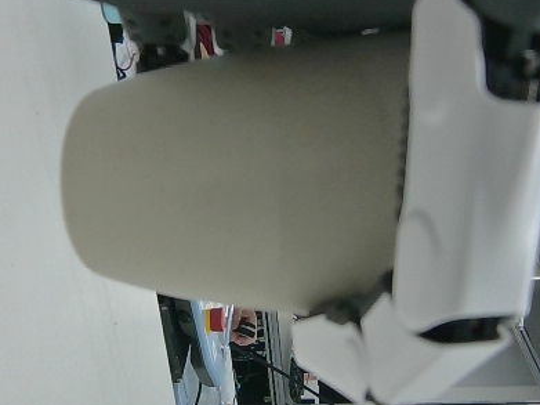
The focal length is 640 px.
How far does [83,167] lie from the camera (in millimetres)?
132

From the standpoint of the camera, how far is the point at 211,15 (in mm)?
102

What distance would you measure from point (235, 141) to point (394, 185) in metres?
0.030

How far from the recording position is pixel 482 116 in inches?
2.97

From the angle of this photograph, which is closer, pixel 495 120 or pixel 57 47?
pixel 495 120

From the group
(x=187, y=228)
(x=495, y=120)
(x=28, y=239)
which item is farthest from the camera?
(x=28, y=239)

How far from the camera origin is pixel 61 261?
39.7cm

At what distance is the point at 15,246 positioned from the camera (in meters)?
0.340

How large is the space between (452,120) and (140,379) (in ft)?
1.670

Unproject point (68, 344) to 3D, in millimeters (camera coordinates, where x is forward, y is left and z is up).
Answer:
(401, 128, -90)

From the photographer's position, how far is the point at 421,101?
81 millimetres

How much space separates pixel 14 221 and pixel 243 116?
260mm

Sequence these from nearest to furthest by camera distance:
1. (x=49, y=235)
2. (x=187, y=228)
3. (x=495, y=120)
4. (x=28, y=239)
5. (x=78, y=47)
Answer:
(x=495, y=120), (x=187, y=228), (x=28, y=239), (x=49, y=235), (x=78, y=47)

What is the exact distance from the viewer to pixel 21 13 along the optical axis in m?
0.358

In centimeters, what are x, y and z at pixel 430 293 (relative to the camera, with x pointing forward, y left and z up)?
(8.8, -2.2, -1.2)

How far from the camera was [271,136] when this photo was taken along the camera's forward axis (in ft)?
0.372

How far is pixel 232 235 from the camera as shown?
0.116 m

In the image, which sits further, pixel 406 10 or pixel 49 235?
pixel 49 235

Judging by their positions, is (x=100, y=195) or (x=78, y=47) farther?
(x=78, y=47)

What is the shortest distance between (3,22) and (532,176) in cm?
32.5

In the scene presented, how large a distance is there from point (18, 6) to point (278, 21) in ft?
0.981

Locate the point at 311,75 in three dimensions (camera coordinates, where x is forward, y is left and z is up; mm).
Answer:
(115, -7, 23)
